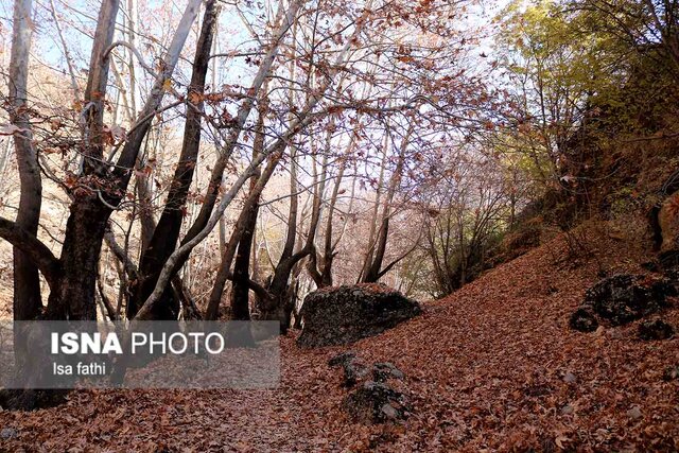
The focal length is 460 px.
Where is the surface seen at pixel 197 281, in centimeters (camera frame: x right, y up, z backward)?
(-521, -203, -1706)

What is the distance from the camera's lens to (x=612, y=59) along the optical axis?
7.55 m

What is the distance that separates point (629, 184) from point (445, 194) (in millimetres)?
5267

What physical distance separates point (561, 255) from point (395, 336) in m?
4.28

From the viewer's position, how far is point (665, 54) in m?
6.50

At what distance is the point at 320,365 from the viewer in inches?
332

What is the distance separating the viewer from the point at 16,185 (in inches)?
718

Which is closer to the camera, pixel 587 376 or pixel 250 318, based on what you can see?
pixel 587 376

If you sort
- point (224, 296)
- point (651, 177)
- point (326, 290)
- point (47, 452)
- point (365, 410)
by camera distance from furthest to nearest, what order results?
point (224, 296) > point (326, 290) > point (651, 177) > point (365, 410) > point (47, 452)

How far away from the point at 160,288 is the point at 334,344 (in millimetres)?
4999

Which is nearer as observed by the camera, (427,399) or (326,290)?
(427,399)

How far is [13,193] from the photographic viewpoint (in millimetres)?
22469

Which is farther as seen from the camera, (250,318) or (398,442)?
(250,318)

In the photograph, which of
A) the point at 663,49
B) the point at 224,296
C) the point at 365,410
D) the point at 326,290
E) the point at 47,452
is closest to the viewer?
the point at 47,452

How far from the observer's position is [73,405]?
5.41 meters

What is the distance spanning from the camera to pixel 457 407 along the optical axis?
208 inches

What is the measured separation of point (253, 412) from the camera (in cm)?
609

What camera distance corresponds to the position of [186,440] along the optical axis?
15.4 feet

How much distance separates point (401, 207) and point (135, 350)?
7.66 m

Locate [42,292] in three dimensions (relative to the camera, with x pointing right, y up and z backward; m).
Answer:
(-10.72, -2.38, -16.77)

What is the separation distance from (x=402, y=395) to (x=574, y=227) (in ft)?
22.7

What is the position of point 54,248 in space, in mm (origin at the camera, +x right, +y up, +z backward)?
(-12492, -977, -20328)

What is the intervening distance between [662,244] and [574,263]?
6.19 feet
